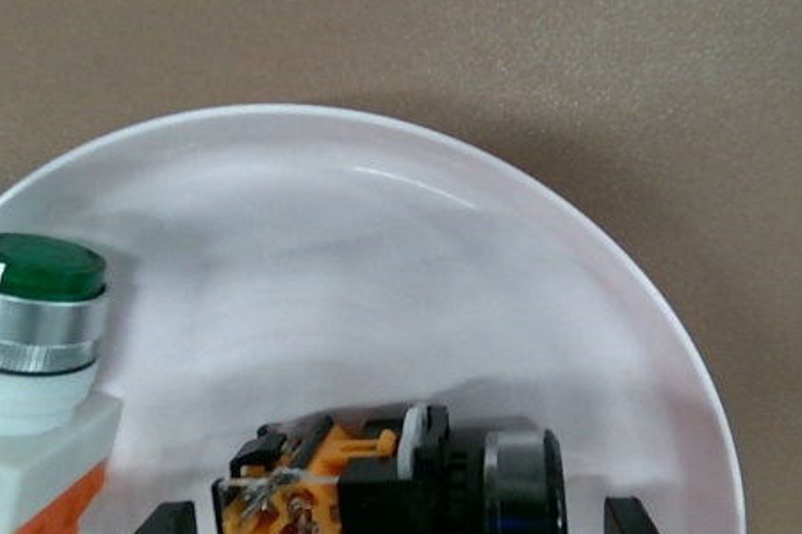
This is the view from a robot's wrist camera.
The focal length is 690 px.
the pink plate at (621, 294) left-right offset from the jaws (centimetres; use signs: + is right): 4.6
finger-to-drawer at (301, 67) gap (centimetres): Drawer not found.
